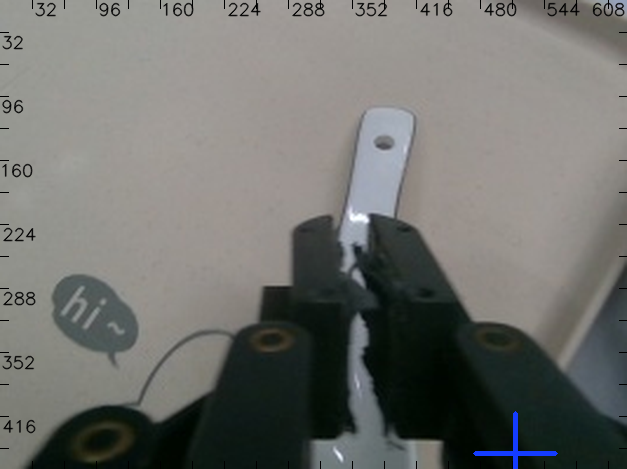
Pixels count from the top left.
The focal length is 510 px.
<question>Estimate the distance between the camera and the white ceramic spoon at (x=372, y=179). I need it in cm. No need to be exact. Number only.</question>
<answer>16</answer>
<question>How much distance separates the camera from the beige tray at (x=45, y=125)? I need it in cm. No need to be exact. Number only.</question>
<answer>18</answer>
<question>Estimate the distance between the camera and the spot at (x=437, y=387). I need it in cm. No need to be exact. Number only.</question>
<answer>8</answer>
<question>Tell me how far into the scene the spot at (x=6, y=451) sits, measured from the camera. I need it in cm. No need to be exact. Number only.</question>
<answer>14</answer>
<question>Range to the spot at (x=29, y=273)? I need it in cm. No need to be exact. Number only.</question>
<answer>16</answer>
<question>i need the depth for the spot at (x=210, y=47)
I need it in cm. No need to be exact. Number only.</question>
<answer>19</answer>
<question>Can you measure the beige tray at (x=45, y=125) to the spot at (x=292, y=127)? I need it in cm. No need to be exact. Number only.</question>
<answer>9</answer>
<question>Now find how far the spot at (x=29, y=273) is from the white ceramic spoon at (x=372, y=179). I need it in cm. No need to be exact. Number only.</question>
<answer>11</answer>
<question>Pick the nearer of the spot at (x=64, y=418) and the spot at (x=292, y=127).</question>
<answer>spot at (x=64, y=418)</answer>
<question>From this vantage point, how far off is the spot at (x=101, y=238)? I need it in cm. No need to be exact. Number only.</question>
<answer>16</answer>
